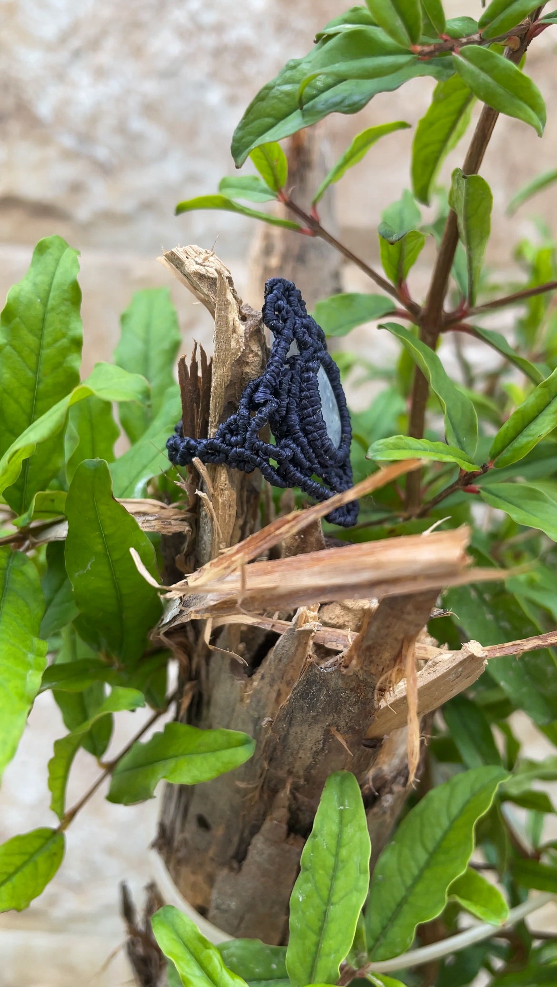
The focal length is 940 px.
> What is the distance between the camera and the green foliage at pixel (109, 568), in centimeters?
21.1 cm
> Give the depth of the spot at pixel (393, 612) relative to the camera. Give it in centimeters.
17.8 cm
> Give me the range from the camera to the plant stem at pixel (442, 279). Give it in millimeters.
239 mm
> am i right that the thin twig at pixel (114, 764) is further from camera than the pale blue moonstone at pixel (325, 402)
yes
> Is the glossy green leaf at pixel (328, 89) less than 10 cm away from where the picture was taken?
no
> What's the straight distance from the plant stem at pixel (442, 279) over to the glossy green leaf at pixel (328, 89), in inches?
2.2 in
